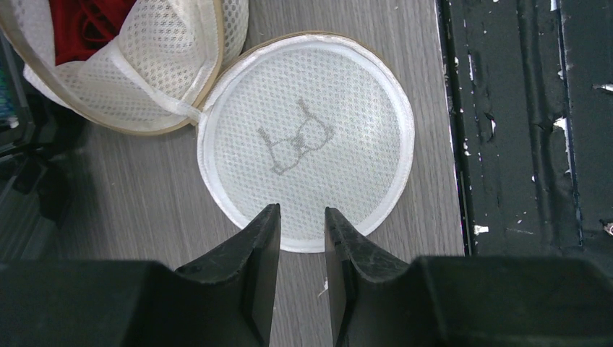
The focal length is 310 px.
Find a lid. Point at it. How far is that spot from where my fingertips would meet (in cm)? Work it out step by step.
Where the fingertips would meet: pixel (301, 212), depth ~ 14.9 cm
Lid: pixel (307, 133), depth ~ 23.4 cm
Forward = object depth - fingertip depth = 23.4 - 14.9 = 8.5 cm
Right of the fingertips ~ 0.4 cm
Down from the fingertips ~ -4.9 cm
Straight-line distance = sqrt(forward**2 + right**2 + down**2) = sqrt(8.5**2 + 0.4**2 + (-4.9)**2) = 9.8 cm
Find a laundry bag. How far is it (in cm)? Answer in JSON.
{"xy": [301, 115], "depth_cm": 23.4}
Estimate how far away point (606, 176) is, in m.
0.19
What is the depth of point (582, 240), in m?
0.19
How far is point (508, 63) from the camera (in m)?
0.20
